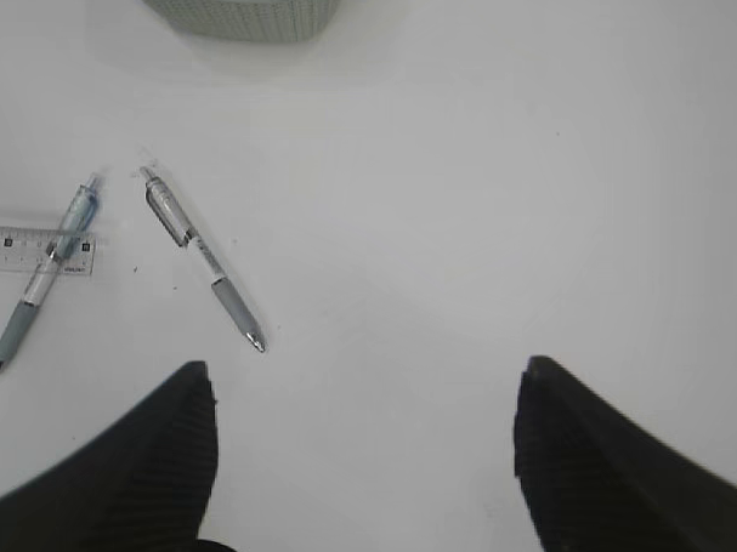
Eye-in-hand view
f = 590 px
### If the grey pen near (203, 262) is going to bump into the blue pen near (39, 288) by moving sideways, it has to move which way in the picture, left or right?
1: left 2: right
1

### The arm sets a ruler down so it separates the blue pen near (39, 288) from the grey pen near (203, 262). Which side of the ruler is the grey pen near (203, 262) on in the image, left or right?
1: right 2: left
1

